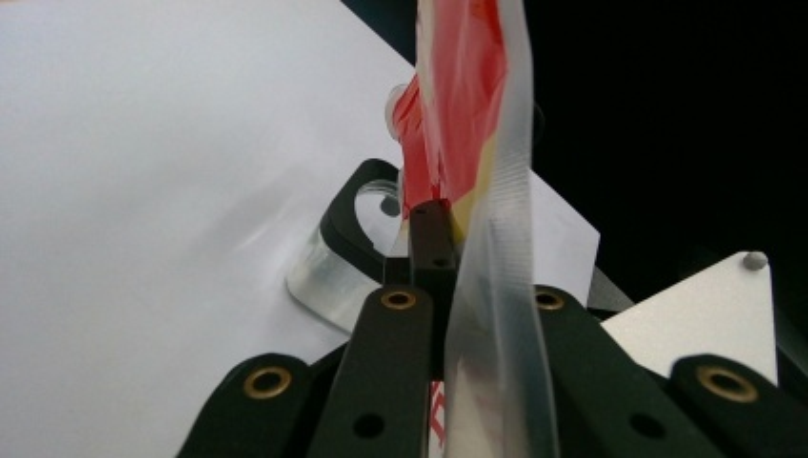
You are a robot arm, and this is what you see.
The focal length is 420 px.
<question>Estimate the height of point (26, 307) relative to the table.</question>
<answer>0.00 m</answer>
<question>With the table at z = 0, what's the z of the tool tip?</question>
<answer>0.17 m</answer>
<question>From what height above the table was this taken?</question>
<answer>0.25 m</answer>
